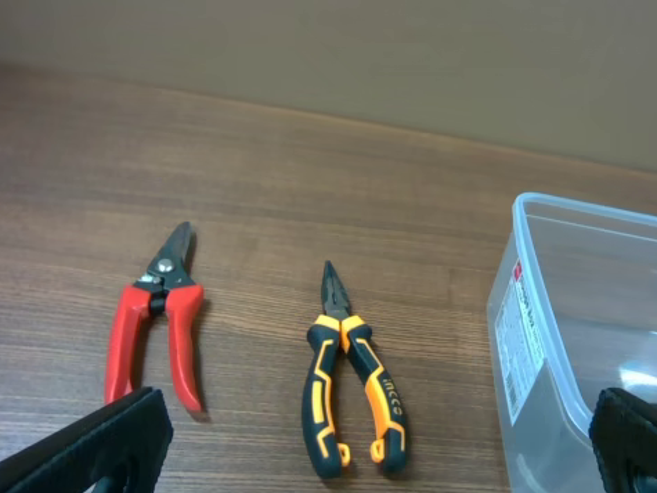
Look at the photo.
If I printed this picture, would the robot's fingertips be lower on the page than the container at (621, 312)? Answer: Yes.
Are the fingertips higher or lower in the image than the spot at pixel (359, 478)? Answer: The fingertips are higher in the image.
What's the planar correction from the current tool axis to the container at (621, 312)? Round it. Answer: The gripper should go 19 centimeters to the right and 13 centimeters down.
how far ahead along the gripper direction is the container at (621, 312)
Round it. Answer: The container at (621, 312) is 23 centimeters ahead.
